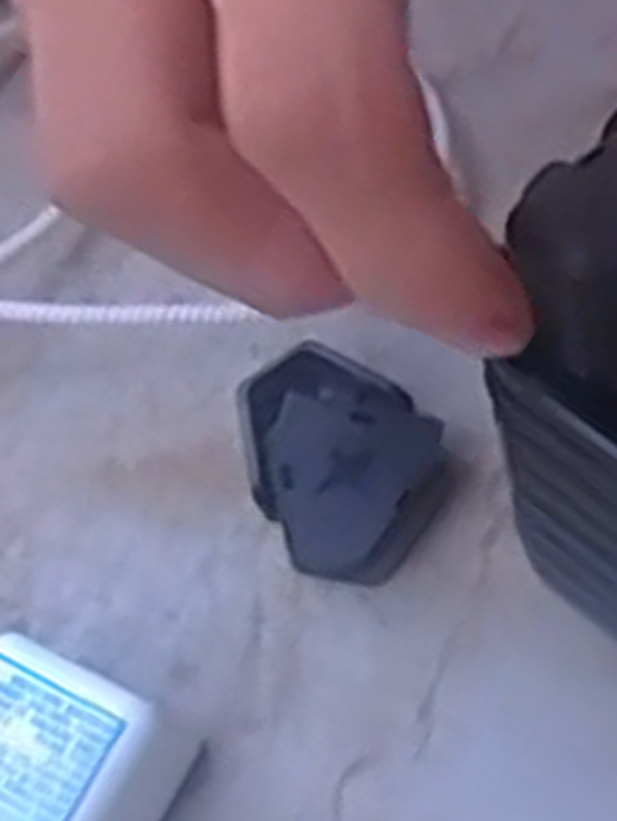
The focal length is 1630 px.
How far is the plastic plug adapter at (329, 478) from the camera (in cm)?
35.0
